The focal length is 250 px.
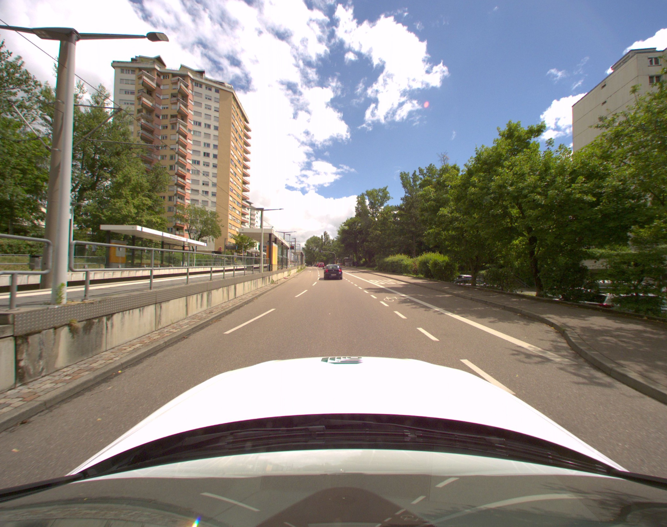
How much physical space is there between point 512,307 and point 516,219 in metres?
3.93

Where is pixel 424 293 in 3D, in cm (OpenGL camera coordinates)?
(414, -151, -1195)

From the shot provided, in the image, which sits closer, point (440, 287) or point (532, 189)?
point (532, 189)

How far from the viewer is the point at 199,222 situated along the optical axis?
191 ft

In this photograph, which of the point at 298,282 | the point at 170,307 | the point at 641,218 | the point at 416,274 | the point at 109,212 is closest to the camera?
the point at 170,307

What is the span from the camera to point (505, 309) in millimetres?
7811

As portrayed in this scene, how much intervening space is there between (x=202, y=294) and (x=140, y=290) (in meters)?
2.11

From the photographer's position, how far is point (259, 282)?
557 inches

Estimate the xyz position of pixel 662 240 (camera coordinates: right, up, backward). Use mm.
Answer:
(8062, 530, -6208)

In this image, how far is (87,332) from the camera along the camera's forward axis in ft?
12.4

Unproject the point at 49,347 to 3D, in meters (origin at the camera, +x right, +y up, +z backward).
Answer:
(-3.77, -1.10, -3.25)

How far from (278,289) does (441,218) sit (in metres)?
10.1

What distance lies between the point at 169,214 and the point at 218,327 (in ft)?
241

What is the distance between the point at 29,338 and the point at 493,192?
1216cm

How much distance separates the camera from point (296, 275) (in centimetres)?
3041

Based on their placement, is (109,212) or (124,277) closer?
(124,277)

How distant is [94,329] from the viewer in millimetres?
3939

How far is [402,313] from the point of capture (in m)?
7.58

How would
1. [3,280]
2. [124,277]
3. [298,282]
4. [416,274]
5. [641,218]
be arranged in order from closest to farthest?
[641,218]
[3,280]
[124,277]
[298,282]
[416,274]

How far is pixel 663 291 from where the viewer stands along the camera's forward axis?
6.57 meters

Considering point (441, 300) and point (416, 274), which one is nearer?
point (441, 300)

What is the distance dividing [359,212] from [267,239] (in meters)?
40.0

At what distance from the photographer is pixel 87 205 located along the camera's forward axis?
1188 inches
